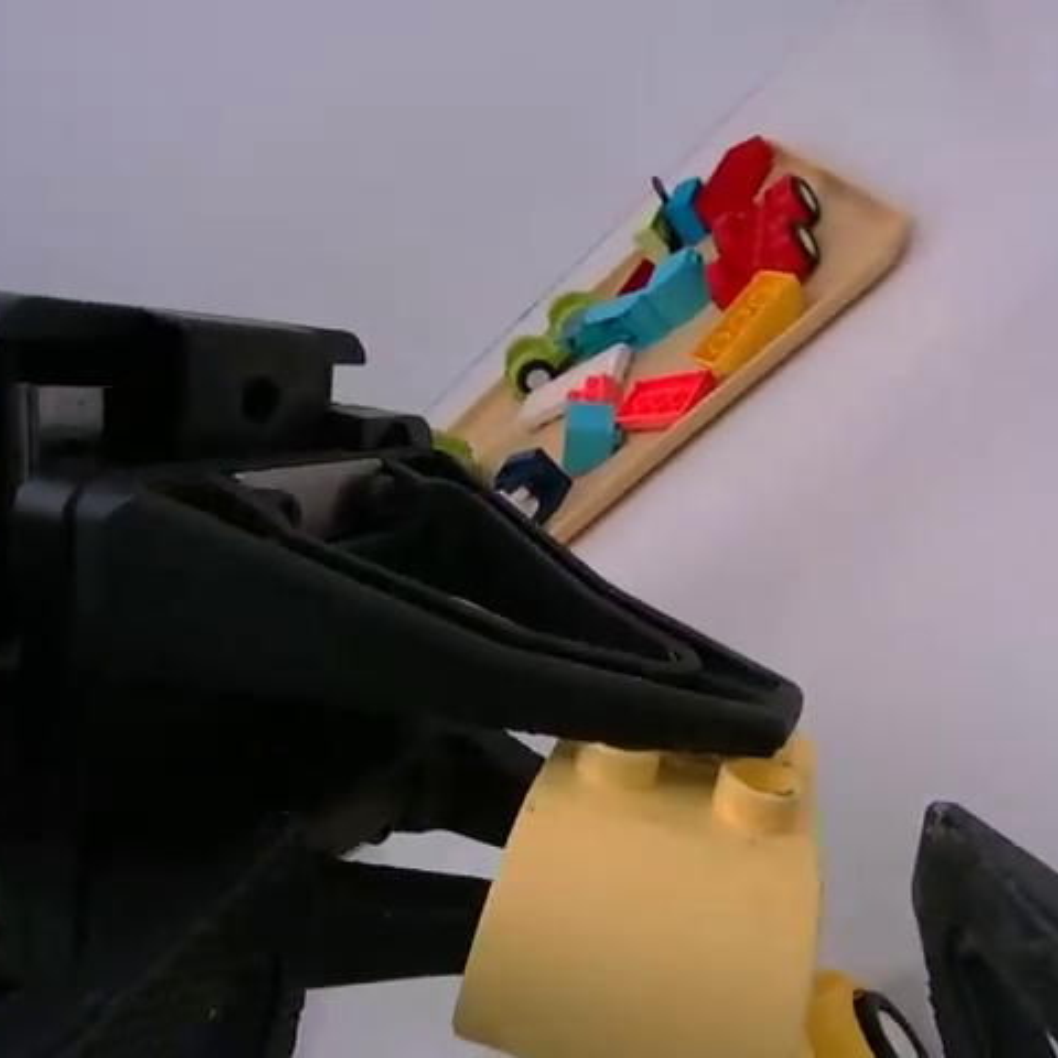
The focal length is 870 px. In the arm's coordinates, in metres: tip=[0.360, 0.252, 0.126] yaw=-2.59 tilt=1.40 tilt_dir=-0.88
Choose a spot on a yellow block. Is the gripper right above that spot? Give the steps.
Yellow block: pixel (651, 913)
Spot straight below the gripper: (615, 856)
Error right in the image ≈ 0.007 m
Error up in the image ≈ -0.010 m
Image right, in the arm's axes = (cos(yaw), sin(yaw)) = (cos(-2.59), sin(-2.59)) = (-0.852, -0.524)
Image up, in the arm's axes = (-sin(yaw), cos(yaw)) = (0.524, -0.852)
Move = error right × image right + error up × image up = 0.007 × (-0.852, -0.524) + (-0.010) × (0.524, -0.852) = (-0.011, 0.005) m
Target = tip + move = (0.360, 0.252) + (-0.011, 0.005) = (0.349, 0.257) m
Distance to move = √((-0.011)² + 0.005²) = 0.012 m
Lined up (within 0.02 m)? 0.012 < 0.02, so yes
